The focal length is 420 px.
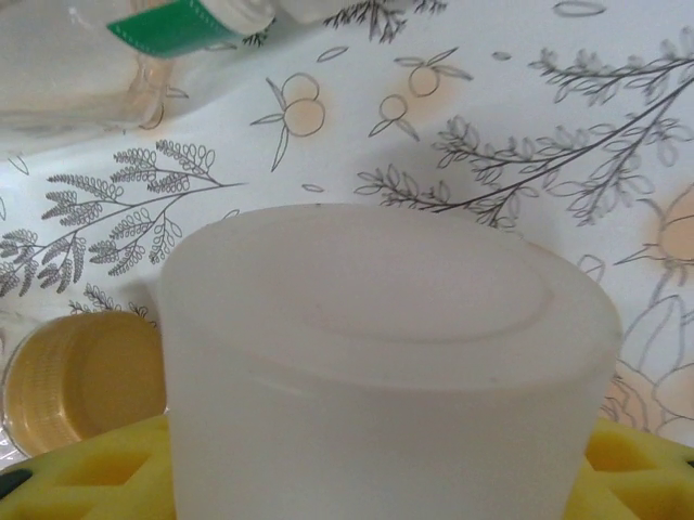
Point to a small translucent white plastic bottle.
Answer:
(380,348)

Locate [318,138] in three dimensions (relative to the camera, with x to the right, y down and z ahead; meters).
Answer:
(-0.008, -0.031, 0.107)

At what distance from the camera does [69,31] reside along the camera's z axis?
0.119 meters

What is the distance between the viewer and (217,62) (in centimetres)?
10.9

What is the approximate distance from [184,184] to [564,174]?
3.90 inches

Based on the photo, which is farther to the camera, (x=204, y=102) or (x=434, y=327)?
(x=204, y=102)

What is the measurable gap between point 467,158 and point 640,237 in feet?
0.136

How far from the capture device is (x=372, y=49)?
0.321ft

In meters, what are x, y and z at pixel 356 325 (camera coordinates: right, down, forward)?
(0.001, 0.008, 0.055)

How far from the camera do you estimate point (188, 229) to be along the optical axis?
12.4 cm

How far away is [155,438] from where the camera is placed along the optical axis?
73mm

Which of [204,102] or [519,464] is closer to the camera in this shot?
[519,464]

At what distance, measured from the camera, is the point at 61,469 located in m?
0.063

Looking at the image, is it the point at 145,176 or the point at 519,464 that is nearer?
the point at 519,464

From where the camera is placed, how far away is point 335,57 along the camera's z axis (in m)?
0.101

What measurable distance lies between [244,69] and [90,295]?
3.66 inches

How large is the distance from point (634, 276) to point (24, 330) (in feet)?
0.647

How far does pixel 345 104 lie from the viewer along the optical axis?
0.103 metres
